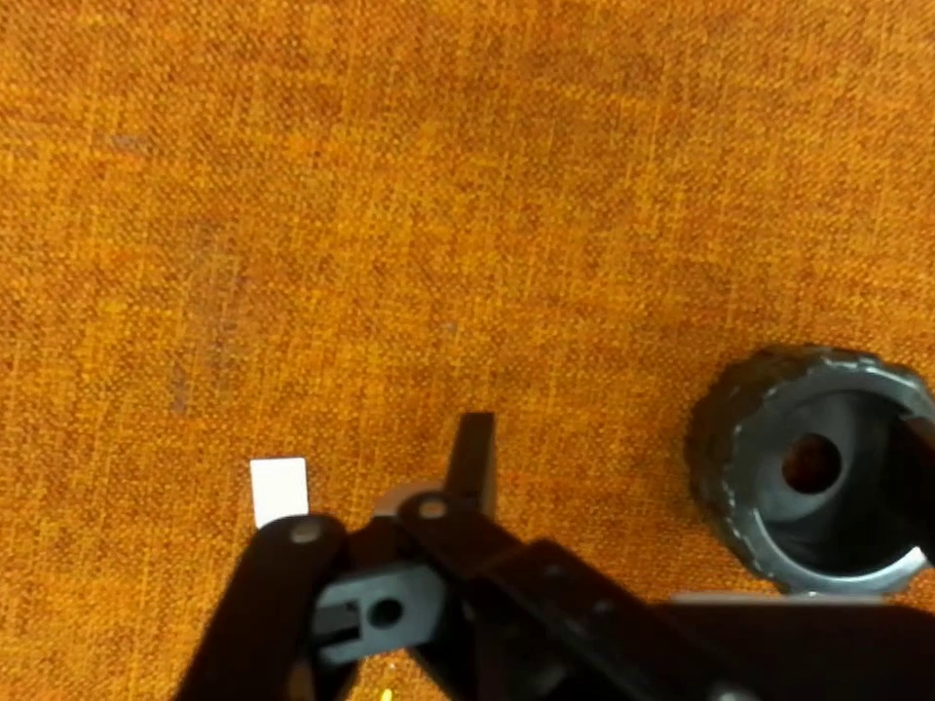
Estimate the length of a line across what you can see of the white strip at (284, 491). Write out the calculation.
Real span ≈ 1.4 cm
Endpoints: (253, 494), (307, 489)
Span in pixels = √((307 - 253)² + (494 - 489)²) = 54 px
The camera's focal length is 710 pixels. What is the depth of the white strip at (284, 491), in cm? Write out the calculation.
Distance = focal length · real span / span in pixels = 710 · 1.4 / 54 = 18.4 cm
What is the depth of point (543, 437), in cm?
18.9
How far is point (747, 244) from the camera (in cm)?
19.0
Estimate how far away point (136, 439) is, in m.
0.180
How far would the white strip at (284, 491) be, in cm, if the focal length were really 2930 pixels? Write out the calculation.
Distance = focal length · real span / span in pixels = 2930 · 1.4 / 54 = 76.0 cm
